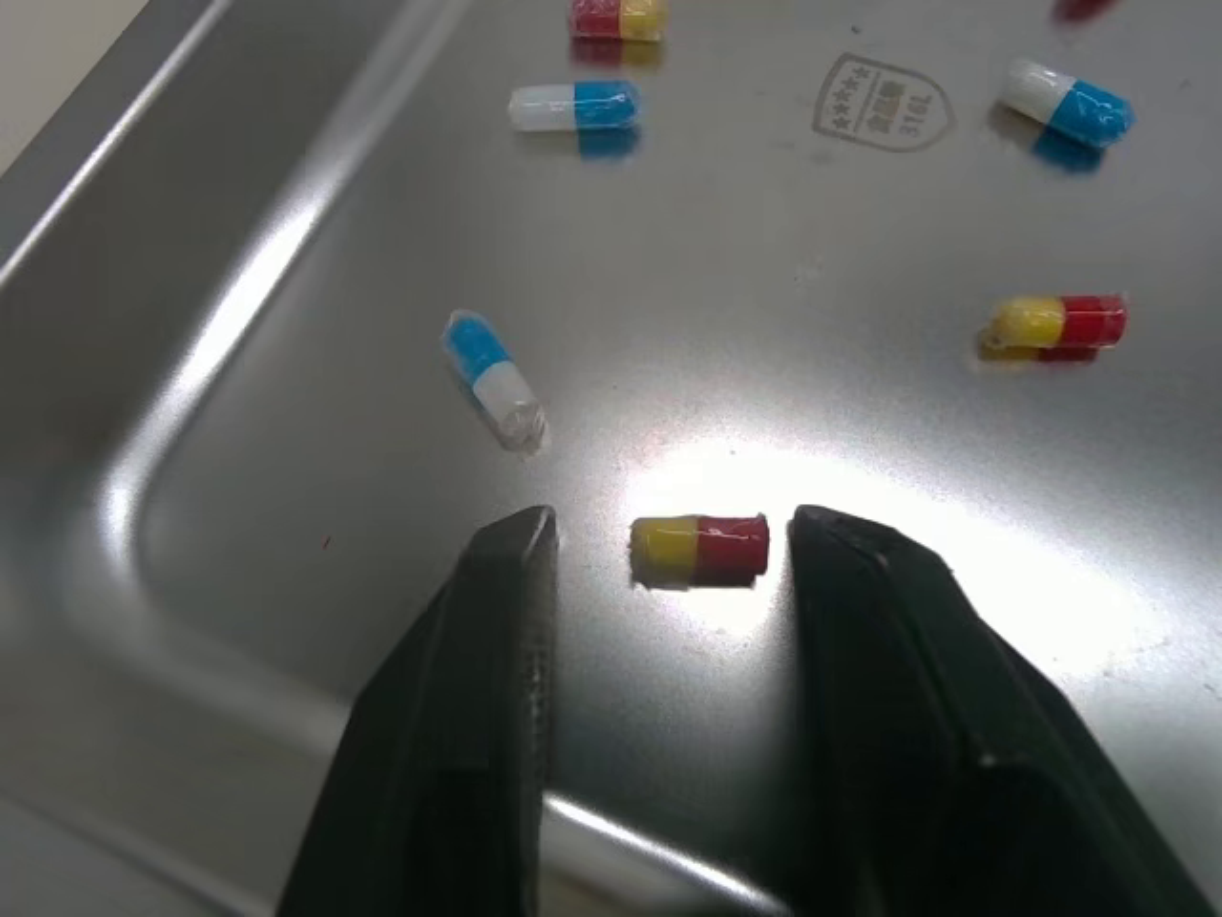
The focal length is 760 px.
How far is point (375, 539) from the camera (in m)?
0.108
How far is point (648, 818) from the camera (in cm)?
9.1
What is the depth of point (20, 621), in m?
0.094
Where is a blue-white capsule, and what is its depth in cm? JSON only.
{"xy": [491, 377], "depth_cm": 10.8}
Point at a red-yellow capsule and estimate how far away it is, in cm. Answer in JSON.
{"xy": [701, 547], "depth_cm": 9.8}
